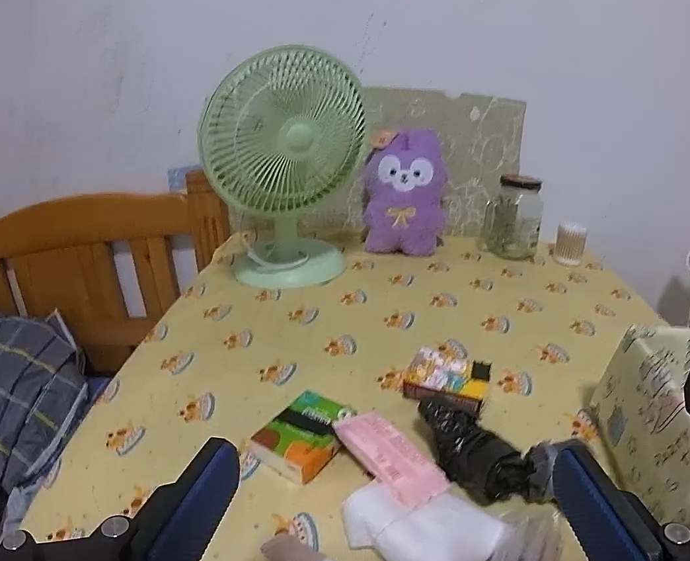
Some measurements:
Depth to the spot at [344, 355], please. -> Close to 41.9 centimeters.
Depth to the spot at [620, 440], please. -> Close to 24.4 centimeters.
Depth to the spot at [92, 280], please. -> Close to 83.6 centimeters.
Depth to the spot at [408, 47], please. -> Close to 63.9 centimeters.
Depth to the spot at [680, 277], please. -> Close to 74.6 centimeters.
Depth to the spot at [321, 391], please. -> Close to 36.7 centimeters.
